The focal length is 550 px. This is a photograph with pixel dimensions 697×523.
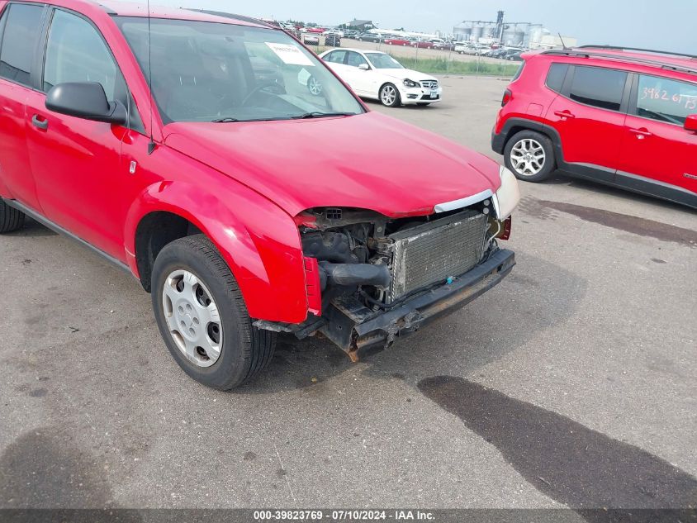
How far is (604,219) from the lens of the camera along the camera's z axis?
6.64m

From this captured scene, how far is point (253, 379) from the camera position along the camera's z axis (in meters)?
3.11

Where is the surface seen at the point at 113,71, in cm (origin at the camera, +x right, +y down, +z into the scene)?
(-134, -108, 315)

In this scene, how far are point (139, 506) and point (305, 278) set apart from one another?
118 centimetres

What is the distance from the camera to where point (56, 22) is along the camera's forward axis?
12.0 ft

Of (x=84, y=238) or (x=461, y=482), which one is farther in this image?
(x=84, y=238)

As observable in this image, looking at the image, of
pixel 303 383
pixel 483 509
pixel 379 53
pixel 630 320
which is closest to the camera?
pixel 483 509

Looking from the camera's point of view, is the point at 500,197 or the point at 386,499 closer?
the point at 386,499

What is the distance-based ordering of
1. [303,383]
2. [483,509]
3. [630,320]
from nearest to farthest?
[483,509], [303,383], [630,320]

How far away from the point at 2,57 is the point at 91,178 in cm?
171

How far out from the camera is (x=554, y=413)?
3067 millimetres

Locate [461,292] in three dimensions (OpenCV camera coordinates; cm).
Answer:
(64, 18, 312)

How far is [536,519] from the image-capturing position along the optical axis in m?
2.38

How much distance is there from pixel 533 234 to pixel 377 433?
3.79m

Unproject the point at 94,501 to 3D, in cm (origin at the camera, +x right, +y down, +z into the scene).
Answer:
(-107, 101, 233)

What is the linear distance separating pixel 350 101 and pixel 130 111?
1675 mm

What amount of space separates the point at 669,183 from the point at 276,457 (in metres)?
6.36

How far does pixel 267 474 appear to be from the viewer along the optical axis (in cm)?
252

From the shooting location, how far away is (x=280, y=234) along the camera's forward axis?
244 centimetres

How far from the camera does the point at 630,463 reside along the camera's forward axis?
2.74 meters

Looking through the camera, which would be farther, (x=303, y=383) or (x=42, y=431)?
(x=303, y=383)

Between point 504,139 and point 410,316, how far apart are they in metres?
6.28

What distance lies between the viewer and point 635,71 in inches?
276
